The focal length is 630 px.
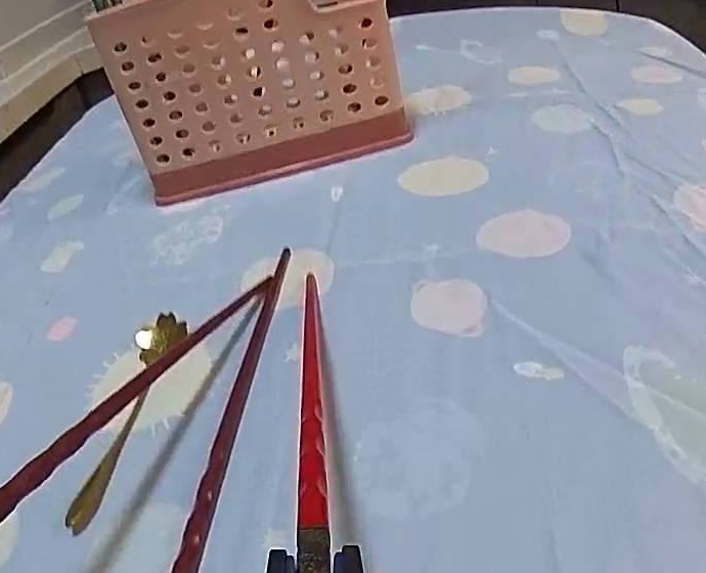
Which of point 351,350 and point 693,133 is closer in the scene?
point 351,350

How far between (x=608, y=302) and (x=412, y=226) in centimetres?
11.7

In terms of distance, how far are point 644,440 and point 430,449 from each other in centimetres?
7.8

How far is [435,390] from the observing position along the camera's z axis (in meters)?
0.243

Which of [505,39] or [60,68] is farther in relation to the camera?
[60,68]

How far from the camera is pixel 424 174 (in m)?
0.388

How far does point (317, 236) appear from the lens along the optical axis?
35.1 cm

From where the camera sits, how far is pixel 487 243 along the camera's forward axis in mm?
315

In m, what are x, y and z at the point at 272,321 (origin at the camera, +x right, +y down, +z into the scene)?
(-0.038, 0.016, 0.297)

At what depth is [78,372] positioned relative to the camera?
11.81 inches

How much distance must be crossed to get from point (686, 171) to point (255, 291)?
0.264 m

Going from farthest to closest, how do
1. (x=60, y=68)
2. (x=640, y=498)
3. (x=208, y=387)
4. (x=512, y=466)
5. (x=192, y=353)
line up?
(x=60, y=68) → (x=192, y=353) → (x=208, y=387) → (x=512, y=466) → (x=640, y=498)

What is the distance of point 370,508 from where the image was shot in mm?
204

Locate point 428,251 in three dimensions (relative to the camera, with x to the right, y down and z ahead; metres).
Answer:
(0.038, -0.018, 0.319)

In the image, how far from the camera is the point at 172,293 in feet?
1.108

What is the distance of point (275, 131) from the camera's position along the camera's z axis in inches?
16.38

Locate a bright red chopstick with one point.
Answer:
(312, 422)

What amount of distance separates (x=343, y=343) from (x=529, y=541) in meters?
0.124
